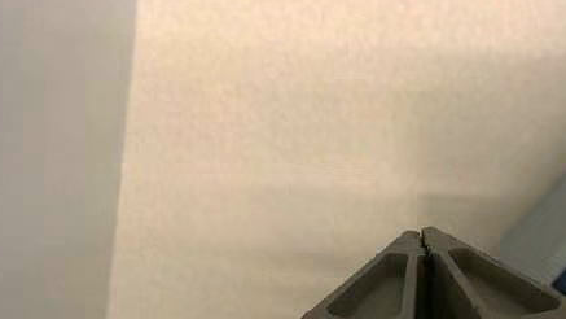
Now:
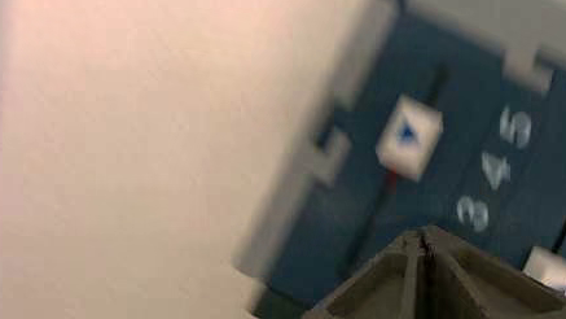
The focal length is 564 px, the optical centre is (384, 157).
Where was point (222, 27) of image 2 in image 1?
[380, 123]
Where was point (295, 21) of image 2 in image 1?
[468, 116]
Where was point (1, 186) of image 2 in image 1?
[132, 301]
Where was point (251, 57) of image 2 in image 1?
[416, 159]
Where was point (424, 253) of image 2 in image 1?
on the gripper
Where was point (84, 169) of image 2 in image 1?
[223, 285]
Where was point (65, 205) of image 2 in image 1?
out of view
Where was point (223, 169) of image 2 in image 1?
hidden
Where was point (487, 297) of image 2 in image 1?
on the gripper
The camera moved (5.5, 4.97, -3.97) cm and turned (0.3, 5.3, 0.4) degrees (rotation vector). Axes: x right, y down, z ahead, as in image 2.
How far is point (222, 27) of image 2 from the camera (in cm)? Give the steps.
Same point in image 1: (380, 123)
Lens distortion: small
Without the rotation = (380, 123) rotated by (-0.3, -5.3, -0.4) degrees = (327, 126)
Parallax in x = 327 - 222 = 105 px
Pixels from centre = 327 - 384 = -57 px
Depth = (focal length * move right - pixels from centre * move ahead) / parallax = (564 * 5.5 - (-57) * (-3.97)) / 105 = (3102 - 226.29) / 105 = 2875.71 / 105 = 27.4 cm
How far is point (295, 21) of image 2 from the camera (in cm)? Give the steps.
Same point in image 1: (468, 116)
Lens distortion: small
Without the rotation = (468, 116) rotated by (-0.3, -5.3, -0.4) degrees = (415, 119)
Parallax in x = 415 - 295 = 120 px
Pixels from centre = 415 - 384 = 31 px
Depth = (focal length * move right - pixels from centre * move ahead) / parallax = (564 * 5.5 - 31 * (-3.97)) / 120 = (3102 - (-123.07)) / 120 = 3225.07 / 120 = 26.9 cm
